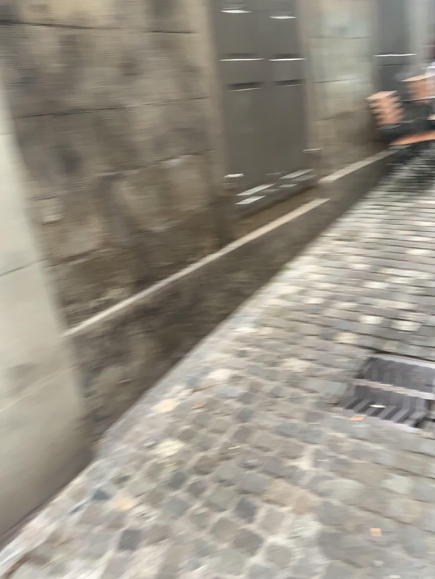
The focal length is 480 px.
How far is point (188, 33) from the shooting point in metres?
2.55

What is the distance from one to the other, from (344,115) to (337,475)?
3494mm

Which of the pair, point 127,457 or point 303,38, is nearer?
point 127,457

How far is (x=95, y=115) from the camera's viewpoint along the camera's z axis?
2115mm

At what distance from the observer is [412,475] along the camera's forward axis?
67.7 inches

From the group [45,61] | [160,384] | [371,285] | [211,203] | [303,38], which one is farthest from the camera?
[303,38]

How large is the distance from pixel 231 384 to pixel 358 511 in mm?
926

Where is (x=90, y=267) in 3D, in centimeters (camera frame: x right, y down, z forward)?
(-56, -7, 215)

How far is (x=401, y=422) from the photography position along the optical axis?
6.47ft

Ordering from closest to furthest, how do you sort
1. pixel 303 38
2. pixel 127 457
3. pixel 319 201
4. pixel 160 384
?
1. pixel 127 457
2. pixel 160 384
3. pixel 303 38
4. pixel 319 201

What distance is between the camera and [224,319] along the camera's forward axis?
2.97 m

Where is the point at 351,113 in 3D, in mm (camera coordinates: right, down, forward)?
(1260, -1593, 4508)

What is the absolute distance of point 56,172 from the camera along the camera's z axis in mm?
1969

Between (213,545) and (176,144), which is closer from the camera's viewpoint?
(213,545)

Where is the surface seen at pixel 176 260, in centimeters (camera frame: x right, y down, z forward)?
(-22, -13, 264)

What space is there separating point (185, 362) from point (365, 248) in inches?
68.7

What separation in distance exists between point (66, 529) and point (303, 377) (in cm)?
124

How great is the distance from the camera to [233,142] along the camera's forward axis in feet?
9.78

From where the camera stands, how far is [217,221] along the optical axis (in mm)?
2918

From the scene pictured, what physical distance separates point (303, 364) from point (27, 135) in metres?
1.66

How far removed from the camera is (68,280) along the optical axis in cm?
204

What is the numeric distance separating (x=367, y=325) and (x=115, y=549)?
1.72 m

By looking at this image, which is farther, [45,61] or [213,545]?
[45,61]
